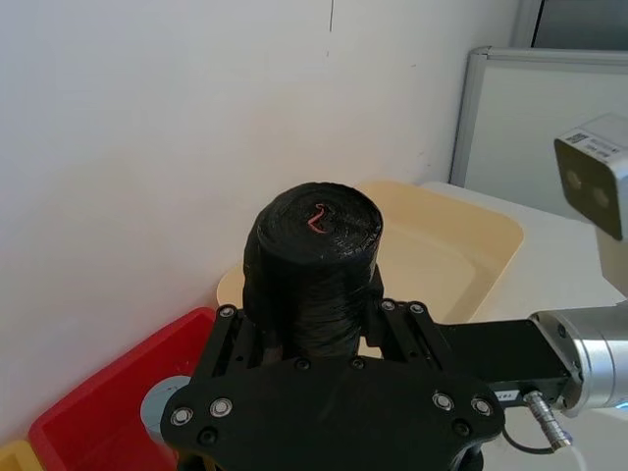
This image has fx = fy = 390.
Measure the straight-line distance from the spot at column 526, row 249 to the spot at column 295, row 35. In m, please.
approx. 0.456 m
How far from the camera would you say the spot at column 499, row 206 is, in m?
approx. 0.703 m
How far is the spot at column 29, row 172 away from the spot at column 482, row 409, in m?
approx. 0.309 m
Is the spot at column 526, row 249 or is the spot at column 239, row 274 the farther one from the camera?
the spot at column 526, row 249
